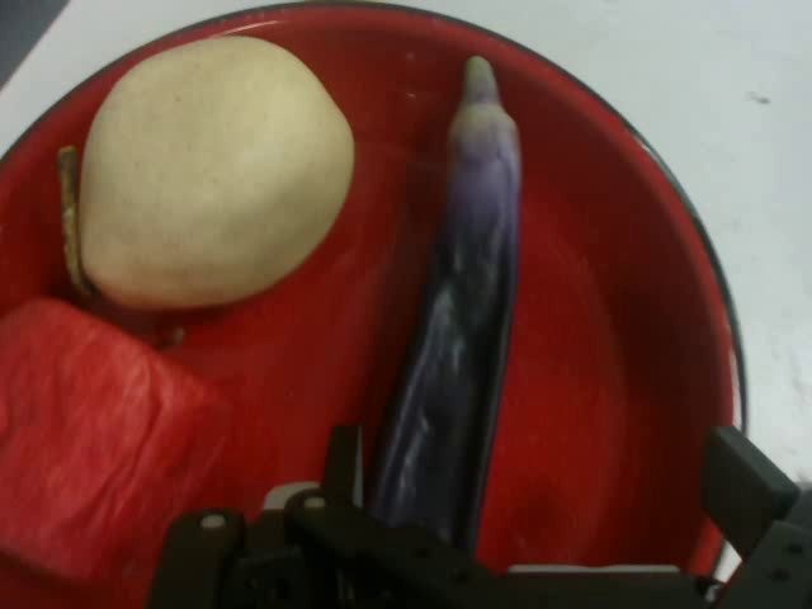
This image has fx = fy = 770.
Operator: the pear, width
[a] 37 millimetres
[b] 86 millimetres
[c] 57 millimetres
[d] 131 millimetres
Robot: b
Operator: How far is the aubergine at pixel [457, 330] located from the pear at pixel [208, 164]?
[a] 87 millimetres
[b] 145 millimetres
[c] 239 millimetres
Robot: a
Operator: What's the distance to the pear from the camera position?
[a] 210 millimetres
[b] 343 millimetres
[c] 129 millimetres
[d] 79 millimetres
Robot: a
